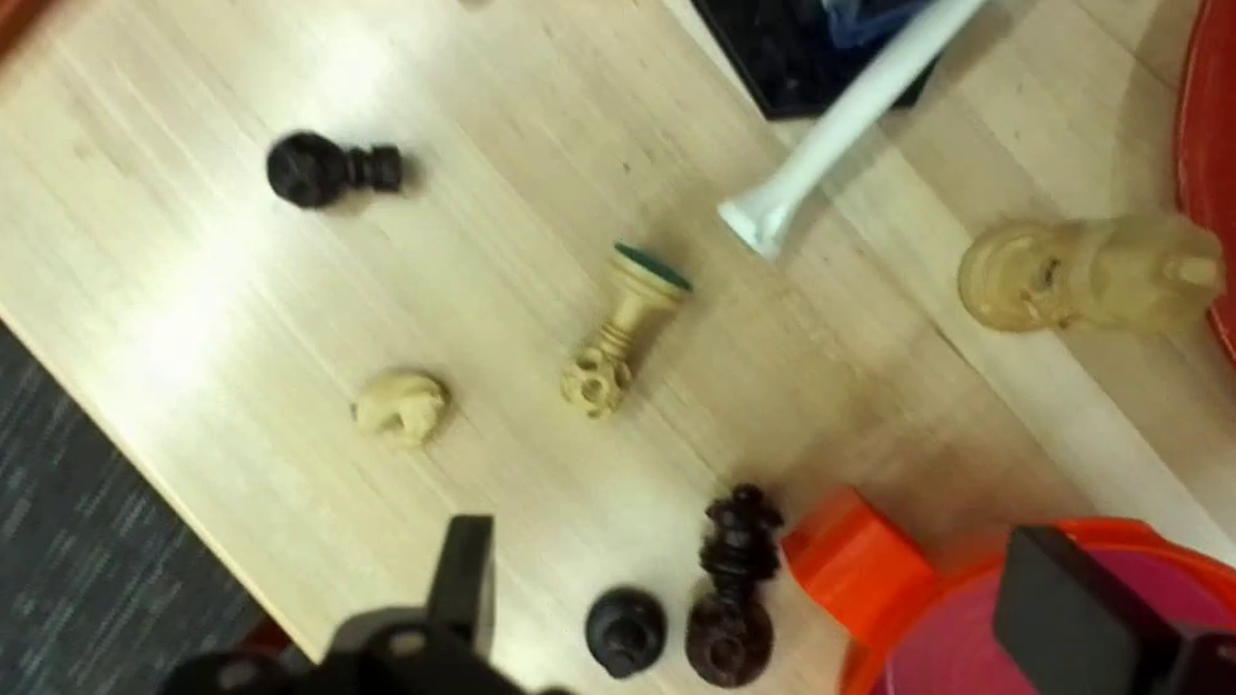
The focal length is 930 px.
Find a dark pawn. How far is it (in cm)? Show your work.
Position in the image: (312, 169)
Endpoints: (267, 169), (402, 169)
Span in pixels = 402 − 267 = 135 px
Actual span ≈ 4.6 cm
Distance = focal length × actual span ÷ span in pixels = 930 × 4.6 ÷ 135 = 31.7 cm
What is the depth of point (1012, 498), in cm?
32.9
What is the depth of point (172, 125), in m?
0.34
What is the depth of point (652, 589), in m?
0.35
